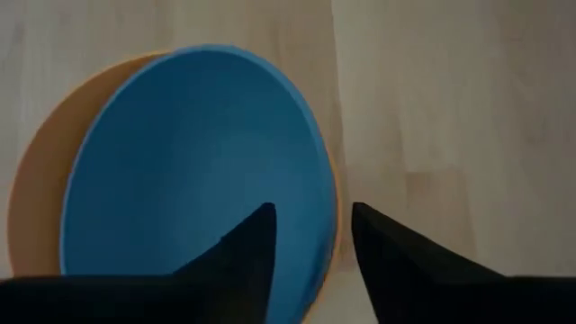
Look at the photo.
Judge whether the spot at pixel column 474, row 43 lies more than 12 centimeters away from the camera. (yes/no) Yes
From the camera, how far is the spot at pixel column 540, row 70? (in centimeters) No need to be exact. Maybe 22 centimeters.
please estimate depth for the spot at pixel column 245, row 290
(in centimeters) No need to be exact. Its depth is about 6 centimeters.
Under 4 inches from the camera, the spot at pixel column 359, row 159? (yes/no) No
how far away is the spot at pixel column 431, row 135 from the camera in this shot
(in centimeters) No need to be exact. Looks like 22 centimeters.
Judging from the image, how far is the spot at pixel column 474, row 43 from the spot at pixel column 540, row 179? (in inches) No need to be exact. They're about 4 inches apart.
